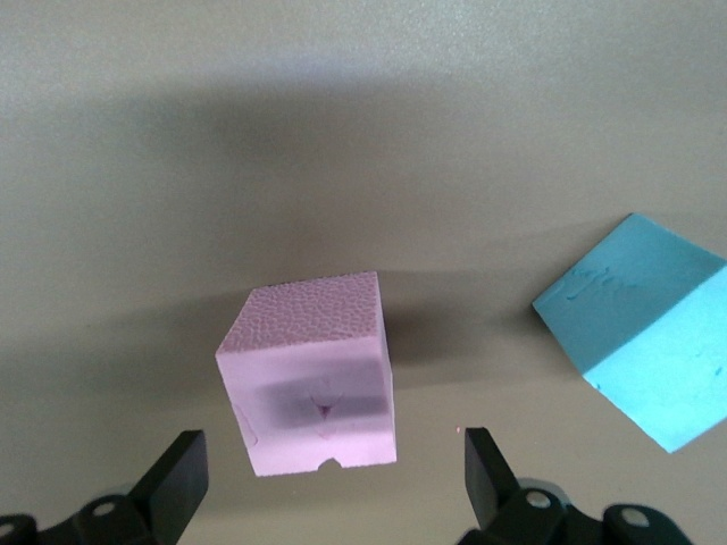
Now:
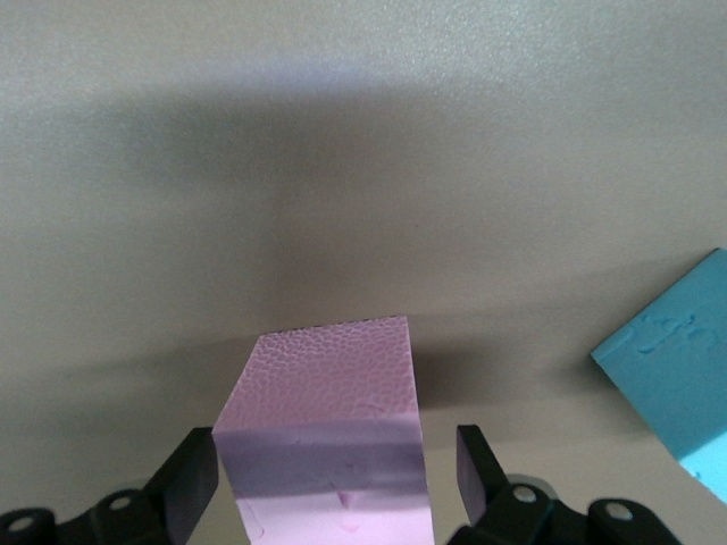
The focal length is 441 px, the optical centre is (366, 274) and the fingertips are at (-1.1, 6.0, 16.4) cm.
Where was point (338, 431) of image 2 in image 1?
[315, 352]
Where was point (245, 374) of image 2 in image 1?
[241, 316]
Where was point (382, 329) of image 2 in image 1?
[355, 281]
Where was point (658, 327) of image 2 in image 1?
[582, 278]
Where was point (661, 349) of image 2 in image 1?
[582, 294]
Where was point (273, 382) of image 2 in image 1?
[264, 320]
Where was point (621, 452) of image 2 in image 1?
[559, 390]
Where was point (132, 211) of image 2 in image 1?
[144, 181]
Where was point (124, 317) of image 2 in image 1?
[135, 274]
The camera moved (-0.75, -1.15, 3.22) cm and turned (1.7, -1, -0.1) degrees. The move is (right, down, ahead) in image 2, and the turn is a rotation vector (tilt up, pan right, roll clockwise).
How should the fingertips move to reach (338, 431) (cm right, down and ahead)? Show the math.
In image 1: (315, 352)
Lens distortion: small
With the camera's turn undone = (315, 352) rotated by (-1.7, 1, 0.1) degrees = (322, 365)
Shift in y = 365 − 431 = -66 px
Pixels from centre = 365 − 274 = 91 px
Depth = (focal length × move down − pixels from centre × move ahead) ÷ shift = (441 × (-1.15) − 91 × 3.22) ÷ (-66) = (-507.15 − 293.02) ÷ (-66) = -800.17 ÷ (-66) = 12.1 cm
Right of the camera = (x − centre x) × depth ÷ focal length = (338 − 366) × 12.1 ÷ 441 = -0.8 cm
Down from the camera = (y − centre y) × depth ÷ focal length = (431 − 274) × 12.1 ÷ 441 = 4.3 cm
From the fingertips = (right, down, depth) − fingertips = (-0.8, 4.3, 12.1) − (-1.1, 6.0, 16.4) = (0.3, -1.7, -4.3) cm
Is that point where the fingertips would close? no
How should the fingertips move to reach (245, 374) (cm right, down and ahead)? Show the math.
In image 1: (241, 316)
Lens distortion: small
With the camera's turn undone = (241, 316) rotated by (-1.7, 1, 0.1) degrees = (249, 329)
Shift in y = 329 − 374 = -45 px
Pixels from centre = 329 − 274 = 55 px
Depth = (focal length × move down − pixels from centre × move ahead) ÷ shift = (441 × (-1.15) − 55 × 3.22) ÷ (-45) = (-507.15 − 177.1) ÷ (-45) = -684.25 ÷ (-45) = 15.2 cm
Right of the camera = (x − centre x) × depth ÷ focal length = (245 − 366) × 15.2 ÷ 441 = -4.2 cm
Down from the camera = (y − centre y) × depth ÷ focal length = (374 − 274) × 15.2 ÷ 441 = 3.4 cm
From the fingertips = (right, down, depth) − fingertips = (-4.2, 3.4, 15.2) − (-1.1, 6.0, 16.4) = (-3.1, -2.6, -1.2) cm
Is that point where the fingertips would close? no
